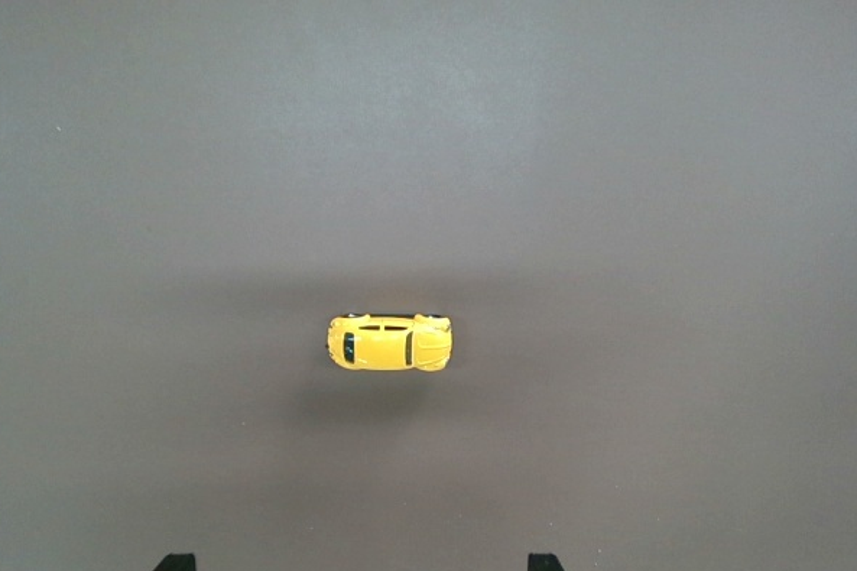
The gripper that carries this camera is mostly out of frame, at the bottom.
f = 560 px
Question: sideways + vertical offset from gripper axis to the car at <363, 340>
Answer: Left: 1.9 cm and up: 4.7 cm

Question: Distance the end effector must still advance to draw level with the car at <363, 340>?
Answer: Approximately 30.0 cm

